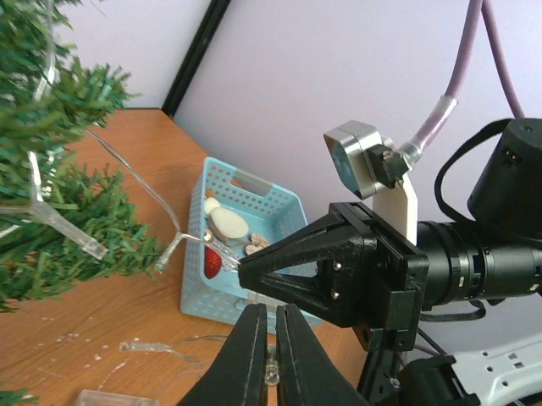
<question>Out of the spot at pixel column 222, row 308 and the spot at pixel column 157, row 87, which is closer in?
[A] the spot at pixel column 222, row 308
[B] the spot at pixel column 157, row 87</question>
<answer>A</answer>
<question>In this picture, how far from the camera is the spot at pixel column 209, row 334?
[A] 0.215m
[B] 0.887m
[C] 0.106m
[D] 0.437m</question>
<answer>D</answer>
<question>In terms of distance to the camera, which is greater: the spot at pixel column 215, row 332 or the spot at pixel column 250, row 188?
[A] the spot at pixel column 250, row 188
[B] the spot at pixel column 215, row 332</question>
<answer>A</answer>
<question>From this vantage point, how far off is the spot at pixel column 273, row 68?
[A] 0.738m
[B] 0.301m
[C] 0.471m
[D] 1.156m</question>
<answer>A</answer>
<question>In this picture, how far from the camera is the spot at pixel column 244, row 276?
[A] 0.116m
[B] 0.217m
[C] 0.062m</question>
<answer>B</answer>
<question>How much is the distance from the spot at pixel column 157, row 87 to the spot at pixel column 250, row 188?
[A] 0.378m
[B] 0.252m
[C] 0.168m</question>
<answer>A</answer>
